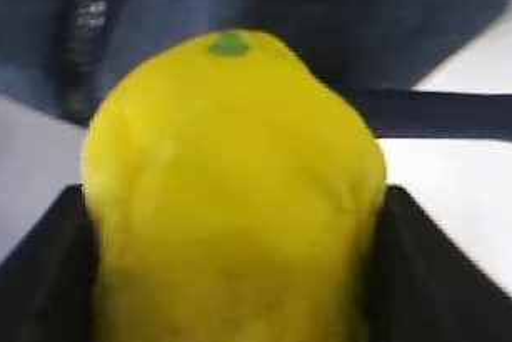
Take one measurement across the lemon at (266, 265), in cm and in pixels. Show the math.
True size ≈ 3.4 cm
Edges: (99, 265), (364, 265)
Apparent size = 364 - 99 = 265 px
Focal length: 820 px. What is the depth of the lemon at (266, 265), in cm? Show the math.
Depth = focal length * true size / apparent size = 820 * 3.4 / 265 = 10.5 cm
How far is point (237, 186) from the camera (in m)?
0.103
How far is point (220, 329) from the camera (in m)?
0.101
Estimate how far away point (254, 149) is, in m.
0.105
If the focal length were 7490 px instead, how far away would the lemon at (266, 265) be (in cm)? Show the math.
Depth = focal length * true size / apparent size = 7490 * 3.4 / 265 = 96.1 cm
